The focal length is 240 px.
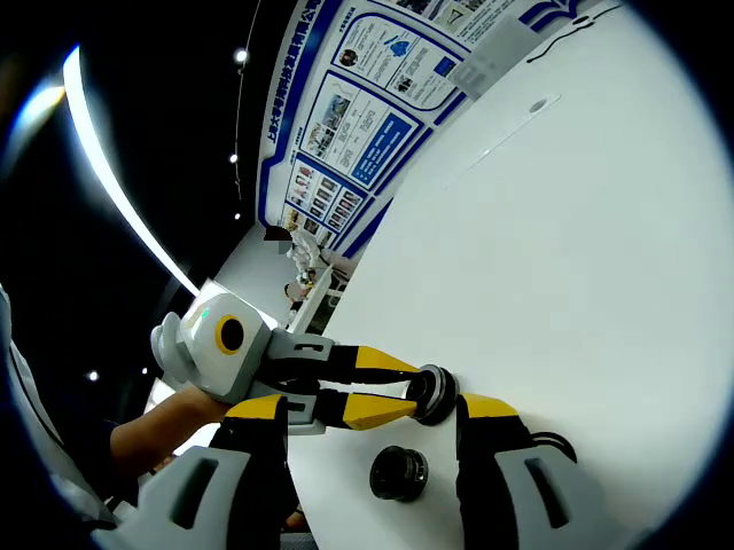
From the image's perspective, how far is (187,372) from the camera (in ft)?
0.420

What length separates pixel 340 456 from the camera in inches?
8.63

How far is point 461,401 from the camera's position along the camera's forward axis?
9.0cm

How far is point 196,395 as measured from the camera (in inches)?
6.30

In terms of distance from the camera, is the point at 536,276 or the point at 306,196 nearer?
the point at 536,276

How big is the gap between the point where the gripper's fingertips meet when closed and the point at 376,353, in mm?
51

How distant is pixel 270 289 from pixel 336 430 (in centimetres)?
420.9

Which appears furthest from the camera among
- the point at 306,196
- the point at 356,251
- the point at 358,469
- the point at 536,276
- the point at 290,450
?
the point at 356,251

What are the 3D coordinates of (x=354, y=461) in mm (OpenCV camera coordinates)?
(-17, 175, 193)

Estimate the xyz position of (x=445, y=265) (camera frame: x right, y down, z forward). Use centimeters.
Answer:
(8.5, -2.2, 27.3)

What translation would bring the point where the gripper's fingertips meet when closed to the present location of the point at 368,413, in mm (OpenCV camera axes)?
(-6, 21, 14)

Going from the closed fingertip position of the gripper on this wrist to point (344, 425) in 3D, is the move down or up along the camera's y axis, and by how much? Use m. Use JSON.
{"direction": "down", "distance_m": 0.033}

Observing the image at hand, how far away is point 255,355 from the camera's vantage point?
0.170m

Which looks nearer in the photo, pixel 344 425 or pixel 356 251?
pixel 344 425

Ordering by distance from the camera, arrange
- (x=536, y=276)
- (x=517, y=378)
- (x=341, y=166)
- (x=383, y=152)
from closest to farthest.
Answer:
(x=517, y=378), (x=536, y=276), (x=383, y=152), (x=341, y=166)

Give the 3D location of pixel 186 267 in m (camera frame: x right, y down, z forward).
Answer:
(-3.036, -0.267, 3.130)

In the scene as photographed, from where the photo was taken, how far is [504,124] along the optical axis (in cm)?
32.3

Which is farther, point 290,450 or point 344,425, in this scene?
point 290,450

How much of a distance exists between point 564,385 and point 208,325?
0.693ft

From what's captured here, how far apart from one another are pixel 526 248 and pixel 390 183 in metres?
2.649

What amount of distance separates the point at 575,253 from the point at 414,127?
2.271 metres

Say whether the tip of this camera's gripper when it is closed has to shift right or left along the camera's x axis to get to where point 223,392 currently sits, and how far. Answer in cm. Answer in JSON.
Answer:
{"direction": "left", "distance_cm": 10.8}

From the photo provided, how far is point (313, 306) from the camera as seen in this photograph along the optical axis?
1995 mm

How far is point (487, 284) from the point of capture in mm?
185

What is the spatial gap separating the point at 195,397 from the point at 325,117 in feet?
8.589

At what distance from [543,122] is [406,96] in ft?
6.505

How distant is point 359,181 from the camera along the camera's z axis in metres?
2.678
